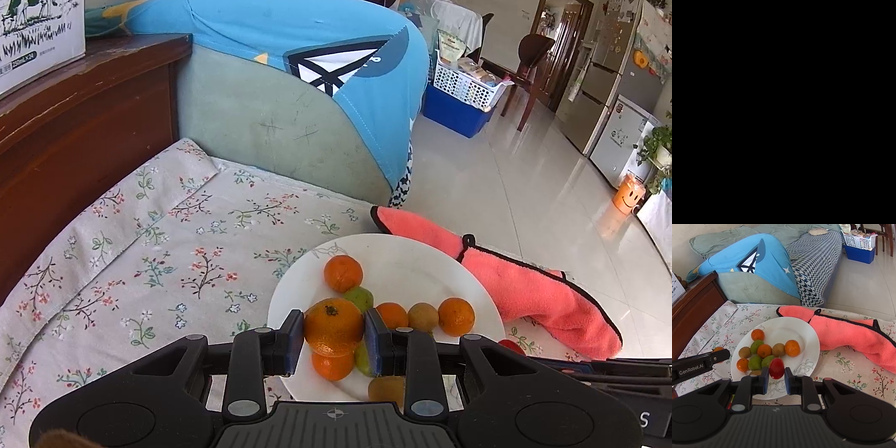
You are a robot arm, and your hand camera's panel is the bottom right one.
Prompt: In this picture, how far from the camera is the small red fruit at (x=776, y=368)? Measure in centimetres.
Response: 13.2

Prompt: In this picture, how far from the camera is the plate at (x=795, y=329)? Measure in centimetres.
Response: 29.6

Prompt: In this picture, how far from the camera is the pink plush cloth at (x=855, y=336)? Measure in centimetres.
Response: 20.4

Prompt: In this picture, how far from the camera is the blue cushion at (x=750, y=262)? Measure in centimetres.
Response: 32.5

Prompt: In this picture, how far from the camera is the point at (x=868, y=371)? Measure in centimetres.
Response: 19.7

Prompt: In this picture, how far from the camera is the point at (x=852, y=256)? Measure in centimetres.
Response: 121.5

